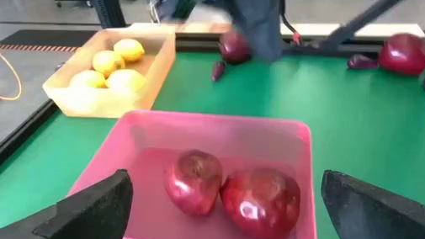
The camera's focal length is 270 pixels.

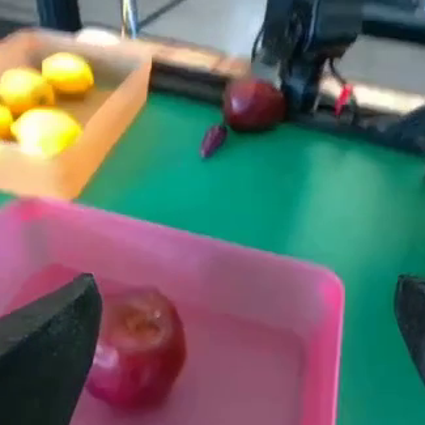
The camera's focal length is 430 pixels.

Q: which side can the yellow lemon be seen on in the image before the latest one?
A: left
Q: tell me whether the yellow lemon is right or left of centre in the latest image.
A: left
